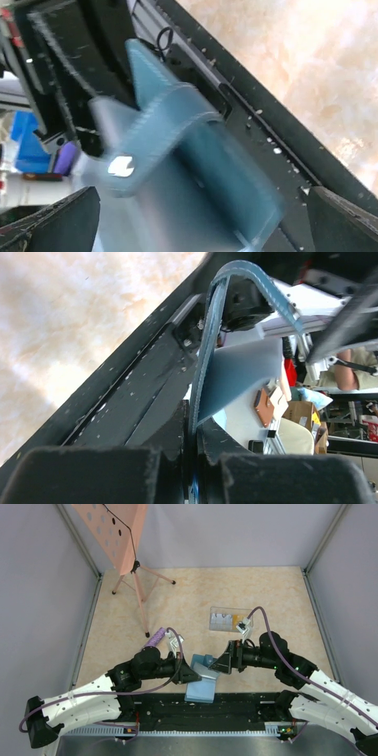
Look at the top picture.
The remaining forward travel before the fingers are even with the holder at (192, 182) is 0.5 in.
